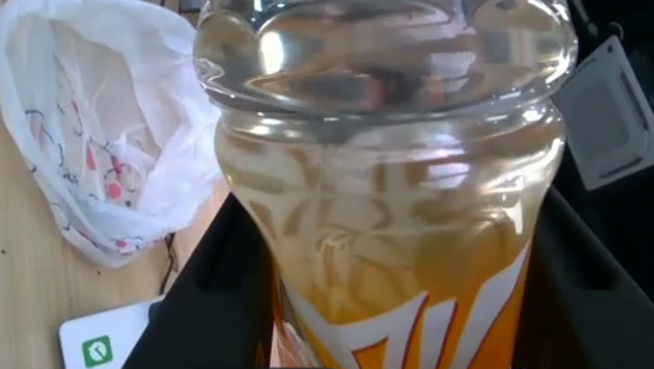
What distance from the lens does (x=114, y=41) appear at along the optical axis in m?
0.517

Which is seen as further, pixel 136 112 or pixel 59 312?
pixel 136 112

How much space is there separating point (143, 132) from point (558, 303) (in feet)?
1.938

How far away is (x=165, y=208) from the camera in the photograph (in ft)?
1.702

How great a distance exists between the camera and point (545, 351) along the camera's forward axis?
80mm

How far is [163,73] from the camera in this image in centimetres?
57.8

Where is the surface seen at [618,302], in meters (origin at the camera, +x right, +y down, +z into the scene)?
(0.048, 0.019, 0.073)

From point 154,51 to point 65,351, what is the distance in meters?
0.363

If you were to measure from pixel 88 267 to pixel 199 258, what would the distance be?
369 mm

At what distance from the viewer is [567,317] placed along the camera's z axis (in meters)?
0.072

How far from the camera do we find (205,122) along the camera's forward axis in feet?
1.862

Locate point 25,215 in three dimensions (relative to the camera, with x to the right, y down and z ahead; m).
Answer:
(-0.206, 0.021, 0.328)

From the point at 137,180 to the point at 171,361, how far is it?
0.529 meters

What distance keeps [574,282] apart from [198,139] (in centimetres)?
53.0

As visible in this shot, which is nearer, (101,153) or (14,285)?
(14,285)

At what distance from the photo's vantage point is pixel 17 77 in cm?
34.1

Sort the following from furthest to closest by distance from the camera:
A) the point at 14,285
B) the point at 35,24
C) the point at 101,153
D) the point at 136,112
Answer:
the point at 136,112 → the point at 101,153 → the point at 35,24 → the point at 14,285

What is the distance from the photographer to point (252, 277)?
0.085 meters

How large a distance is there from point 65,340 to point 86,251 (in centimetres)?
8.6

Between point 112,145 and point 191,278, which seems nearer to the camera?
point 191,278

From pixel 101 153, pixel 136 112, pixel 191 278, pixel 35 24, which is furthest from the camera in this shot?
pixel 136 112

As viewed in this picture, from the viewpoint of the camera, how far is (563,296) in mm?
75

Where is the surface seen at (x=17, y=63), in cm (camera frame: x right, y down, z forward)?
(-22.3, -8.7, 34.2)
